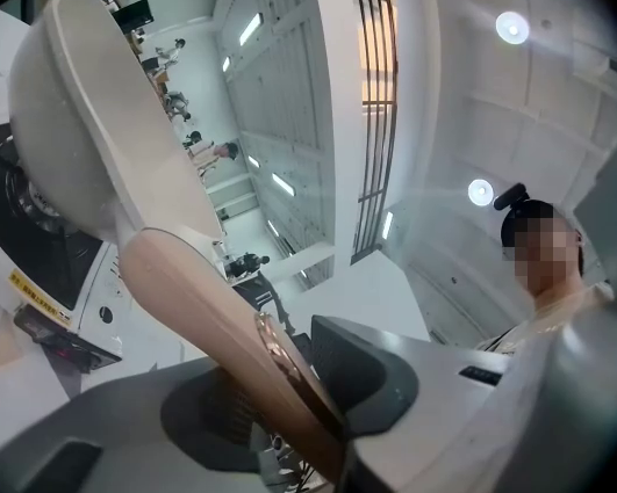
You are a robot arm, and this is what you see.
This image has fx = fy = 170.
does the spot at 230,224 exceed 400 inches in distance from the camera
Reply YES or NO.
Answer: NO
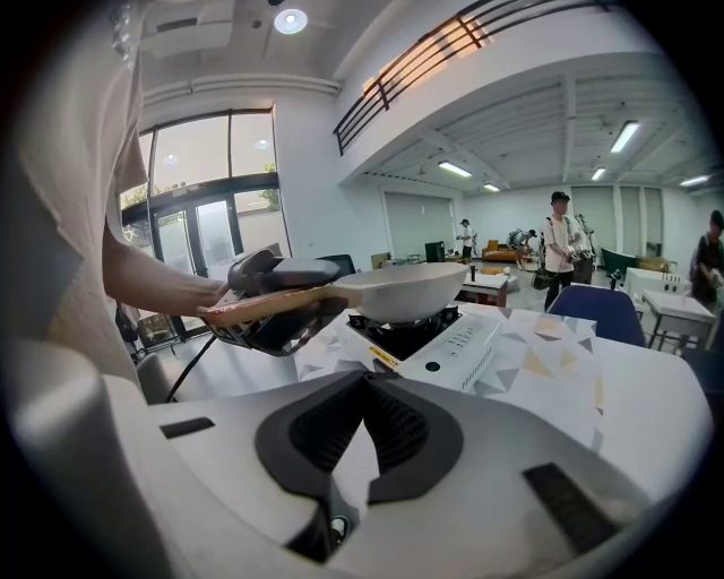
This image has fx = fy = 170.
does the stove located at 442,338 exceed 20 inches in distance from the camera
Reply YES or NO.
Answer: NO
